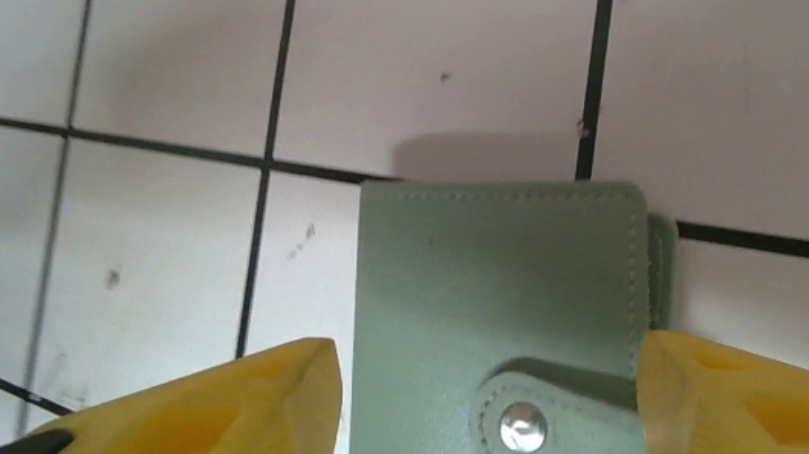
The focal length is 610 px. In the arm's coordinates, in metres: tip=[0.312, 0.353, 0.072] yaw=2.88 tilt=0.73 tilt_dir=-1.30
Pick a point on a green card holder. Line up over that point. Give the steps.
Green card holder: at (506, 298)
Going straight down, the gripper lands at: (564, 330)
Offset right in the picture ≈ -0.013 m
Offset up in the picture ≈ 0.006 m
Picture right, in the arm's axes = (cos(yaw), sin(yaw)) = (cos(2.88), sin(2.88)) = (-0.966, 0.259)
Picture up, in the arm's axes = (-sin(yaw), cos(yaw)) = (-0.259, -0.966)
Move = offset right × picture right + offset up × picture up = -0.013 × (-0.966, 0.259) + 0.006 × (-0.259, -0.966) = (0.011, -0.009) m
New position = tip + move = (0.312, 0.353) + (0.011, -0.009) = (0.323, 0.344) m
Distance to move = √(0.011² + (-0.009)²) = 0.014 m
Lined up before moving (within 0.02 m)? 0.014 < 0.02, so yes
